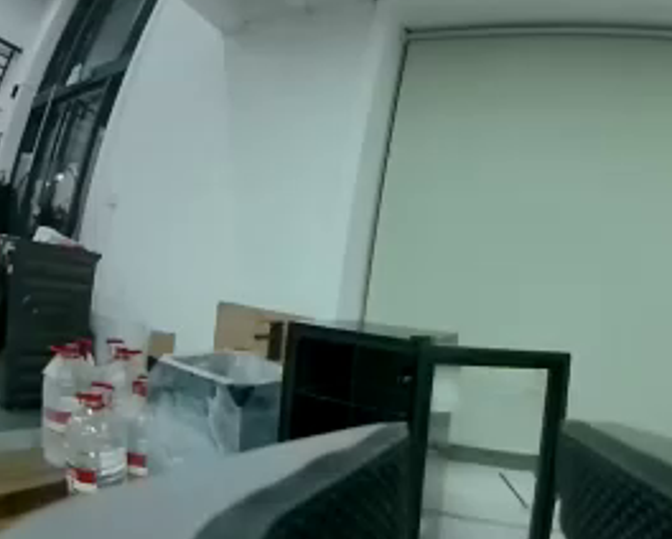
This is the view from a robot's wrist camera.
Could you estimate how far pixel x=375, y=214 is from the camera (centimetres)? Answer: That's 187.1cm.
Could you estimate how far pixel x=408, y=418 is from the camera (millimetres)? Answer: I'd say 822mm.
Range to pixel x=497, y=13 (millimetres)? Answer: 1568mm, roughly.
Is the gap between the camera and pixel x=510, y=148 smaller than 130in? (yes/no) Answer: Yes
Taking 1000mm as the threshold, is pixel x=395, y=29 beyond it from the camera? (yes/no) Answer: Yes
